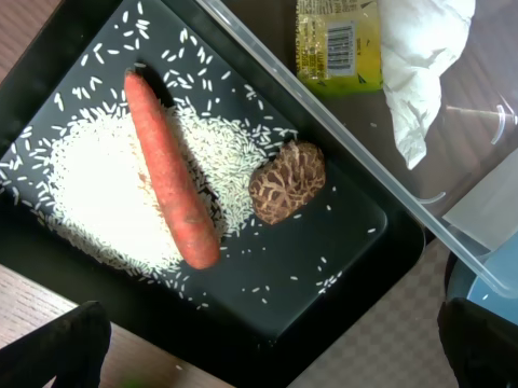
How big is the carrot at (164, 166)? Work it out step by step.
Physical size ≈ 13.2 cm
Edge pixels: (125, 77), (208, 266)
Apparent size = sqrt((208 - 125)^2 + (266 - 77)^2) = 206 px
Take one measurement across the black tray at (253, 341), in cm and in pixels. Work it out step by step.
Physical size ≈ 27.5 cm
Edge pixels: (10, 73), (350, 325)
Apparent size = sqrt((350 - 10)^2 + (325 - 73)^2) = 423 px
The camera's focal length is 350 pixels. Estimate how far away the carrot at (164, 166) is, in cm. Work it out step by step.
Depth = focal length * physical size / apparent size = 350 * 13.2 / 206 = 22.4 cm
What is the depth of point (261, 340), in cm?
30.9
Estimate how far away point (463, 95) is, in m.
0.27
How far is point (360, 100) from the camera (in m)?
0.25
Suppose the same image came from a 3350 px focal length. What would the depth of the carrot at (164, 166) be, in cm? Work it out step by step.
Depth = focal length * physical size / apparent size = 3350 * 13.2 / 206 = 214.7 cm
